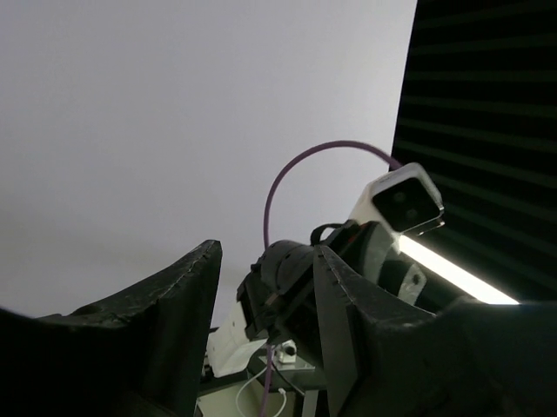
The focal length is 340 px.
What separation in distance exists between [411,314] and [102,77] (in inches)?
24.34

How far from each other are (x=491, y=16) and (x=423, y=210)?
208.8 centimetres

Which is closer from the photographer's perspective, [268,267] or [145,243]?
[268,267]

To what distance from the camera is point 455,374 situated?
0.036m

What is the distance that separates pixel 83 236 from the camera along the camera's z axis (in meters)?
0.619

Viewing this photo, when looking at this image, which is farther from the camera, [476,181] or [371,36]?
[476,181]

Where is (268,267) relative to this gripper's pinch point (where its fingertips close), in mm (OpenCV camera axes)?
(-4, 37, 178)

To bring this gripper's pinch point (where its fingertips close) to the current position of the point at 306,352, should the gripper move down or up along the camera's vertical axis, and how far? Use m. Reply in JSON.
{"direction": "down", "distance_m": 0.071}

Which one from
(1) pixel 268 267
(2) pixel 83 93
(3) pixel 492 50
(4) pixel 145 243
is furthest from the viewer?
(3) pixel 492 50

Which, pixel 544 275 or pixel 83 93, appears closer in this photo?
pixel 83 93

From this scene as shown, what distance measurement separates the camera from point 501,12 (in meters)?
1.726

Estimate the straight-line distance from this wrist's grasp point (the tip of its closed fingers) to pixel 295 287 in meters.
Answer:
0.102

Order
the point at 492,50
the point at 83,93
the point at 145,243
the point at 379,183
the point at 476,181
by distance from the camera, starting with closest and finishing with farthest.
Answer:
1. the point at 379,183
2. the point at 83,93
3. the point at 145,243
4. the point at 492,50
5. the point at 476,181

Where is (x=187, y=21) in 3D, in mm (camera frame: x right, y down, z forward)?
(-153, -321, 571)

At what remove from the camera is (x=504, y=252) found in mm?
2023

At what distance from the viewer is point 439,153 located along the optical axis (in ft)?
7.300

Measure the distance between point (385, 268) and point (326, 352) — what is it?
0.141 m

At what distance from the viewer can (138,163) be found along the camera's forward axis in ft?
2.018

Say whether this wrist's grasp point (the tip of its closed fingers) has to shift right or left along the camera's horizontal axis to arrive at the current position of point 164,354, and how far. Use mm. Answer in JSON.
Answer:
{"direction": "left", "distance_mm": 21}

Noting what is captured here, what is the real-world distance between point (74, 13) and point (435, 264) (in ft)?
7.177

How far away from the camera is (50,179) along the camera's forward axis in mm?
568

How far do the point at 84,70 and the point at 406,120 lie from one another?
2.286 m

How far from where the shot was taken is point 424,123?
2.304 meters

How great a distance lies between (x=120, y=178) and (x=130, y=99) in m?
0.140

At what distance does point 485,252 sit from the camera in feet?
6.791

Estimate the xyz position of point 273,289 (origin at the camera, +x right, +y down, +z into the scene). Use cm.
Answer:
(-0.4, 7.1, 31.1)

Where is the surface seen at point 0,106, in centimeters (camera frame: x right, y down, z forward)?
(-41.9, -15.9, 50.9)
